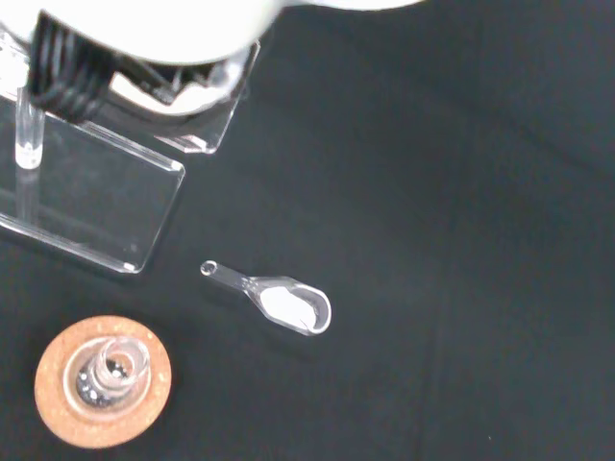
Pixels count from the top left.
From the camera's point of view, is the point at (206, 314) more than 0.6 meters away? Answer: No.
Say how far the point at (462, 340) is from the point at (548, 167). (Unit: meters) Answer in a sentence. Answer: distance from the point at (462, 340) to the point at (548, 167) is roughly 0.244 meters
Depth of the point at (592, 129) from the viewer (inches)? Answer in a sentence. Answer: The camera is separated from the point at (592, 129) by 27.7 inches.
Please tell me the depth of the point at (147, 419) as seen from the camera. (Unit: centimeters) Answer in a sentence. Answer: The estimated depth of the point at (147, 419) from the camera is 36.5 centimeters.
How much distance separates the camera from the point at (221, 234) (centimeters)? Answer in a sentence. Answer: The point at (221, 234) appears at a camera distance of 45.7 centimeters.
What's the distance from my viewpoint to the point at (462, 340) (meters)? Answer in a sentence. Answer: Looking through the camera, the point at (462, 340) is about 0.522 meters away.
